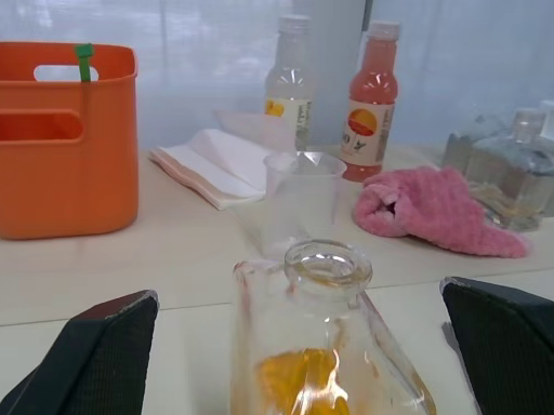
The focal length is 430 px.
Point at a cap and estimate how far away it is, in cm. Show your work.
Location: (382, 29)
Edge pixels: (369, 28), (400, 32)
Apparent span = sqrt((400 - 369)^2 + (32 - 28)^2) = 31 px
Real span: about 3.6 cm
Distance from the camera = focal length * real span / apparent span = 430 * 3.6 / 31 = 49.9 cm
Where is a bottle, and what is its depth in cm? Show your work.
Location: (374, 85)
Edge pixels: (360, 180), (383, 22)
Apparent span = sqrt((383 - 360)^2 + (180 - 22)^2) = 160 px
Real span: about 19.1 cm
Distance from the camera = focal length * real span / apparent span = 430 * 19.1 / 160 = 51.3 cm
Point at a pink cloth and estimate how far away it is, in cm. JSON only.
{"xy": [427, 204], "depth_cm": 45.2}
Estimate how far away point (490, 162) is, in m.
0.475
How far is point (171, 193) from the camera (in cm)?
53.2
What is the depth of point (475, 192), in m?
0.493
